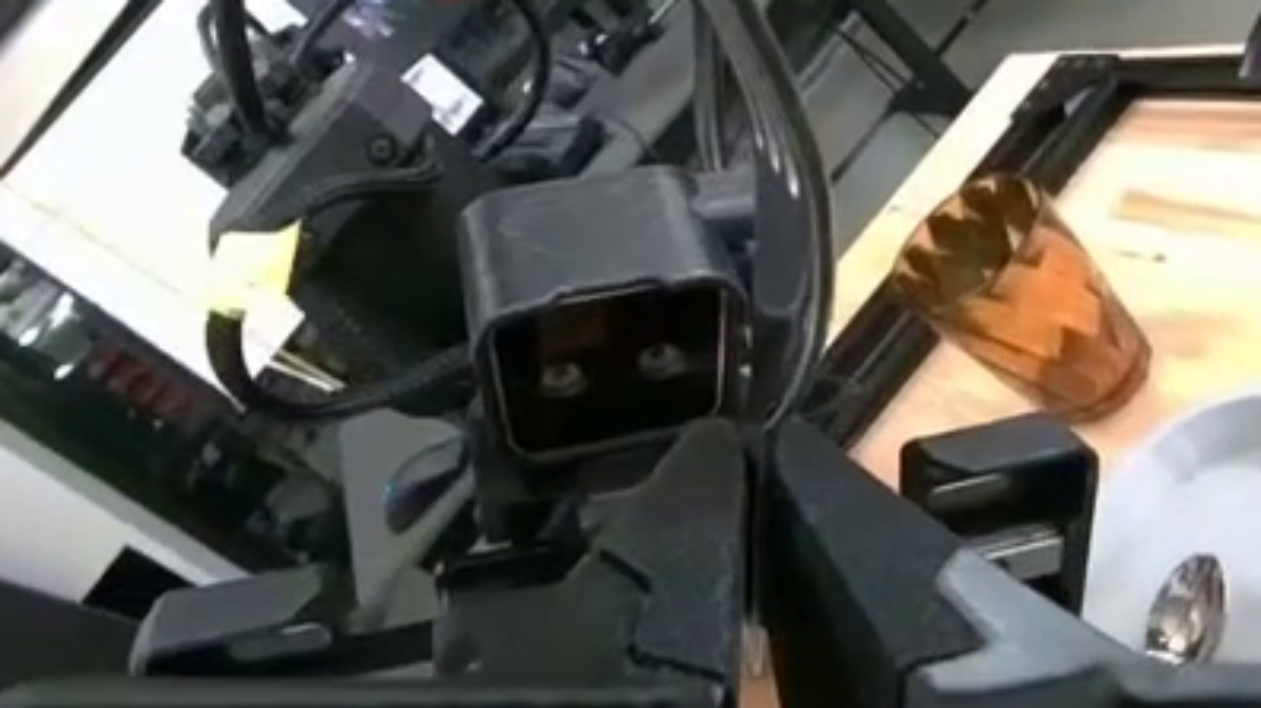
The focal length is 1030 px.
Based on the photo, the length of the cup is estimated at 0.135 m.
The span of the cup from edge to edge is 0.072 m.
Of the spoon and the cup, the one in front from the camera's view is the spoon.
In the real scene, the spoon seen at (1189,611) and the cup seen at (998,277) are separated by 0.166 m, point to point.
